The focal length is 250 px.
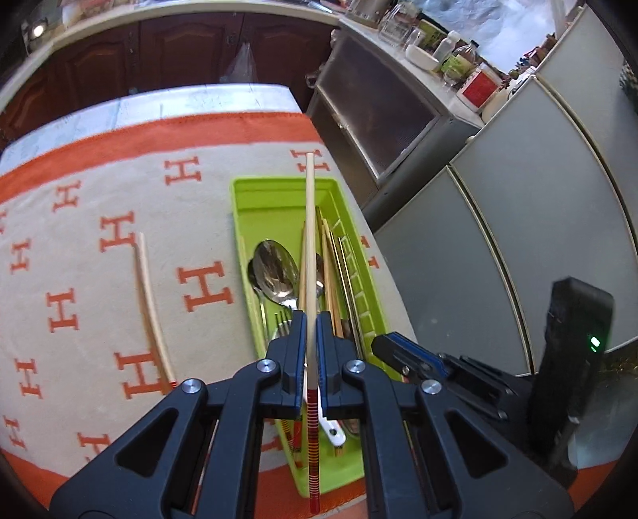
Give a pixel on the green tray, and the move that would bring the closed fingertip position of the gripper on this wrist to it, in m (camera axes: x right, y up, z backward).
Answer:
(279, 195), offset (-0.036, 0.095, -0.132)

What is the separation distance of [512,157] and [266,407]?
0.562 m

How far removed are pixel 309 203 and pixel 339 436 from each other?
0.629 feet

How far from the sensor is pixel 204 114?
0.308m

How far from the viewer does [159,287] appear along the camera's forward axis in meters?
0.201

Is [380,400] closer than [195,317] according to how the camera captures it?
Yes

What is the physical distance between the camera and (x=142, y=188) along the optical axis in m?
0.233

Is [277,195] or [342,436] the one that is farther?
[277,195]

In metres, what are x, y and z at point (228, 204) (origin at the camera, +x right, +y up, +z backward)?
(-0.095, 0.053, -0.263)

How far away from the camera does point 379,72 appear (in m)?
0.584

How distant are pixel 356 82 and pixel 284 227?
708 millimetres

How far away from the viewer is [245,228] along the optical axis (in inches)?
10.05

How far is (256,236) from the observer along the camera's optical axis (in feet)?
0.839

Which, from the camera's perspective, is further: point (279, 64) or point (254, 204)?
point (279, 64)

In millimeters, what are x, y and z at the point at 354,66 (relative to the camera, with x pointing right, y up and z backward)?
(143, 635, -665)

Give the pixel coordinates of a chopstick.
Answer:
(308, 247)

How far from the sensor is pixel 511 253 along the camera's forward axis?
1.302 feet

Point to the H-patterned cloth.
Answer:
(79, 191)

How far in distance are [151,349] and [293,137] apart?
331 mm

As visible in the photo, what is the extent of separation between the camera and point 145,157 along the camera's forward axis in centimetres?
24.9
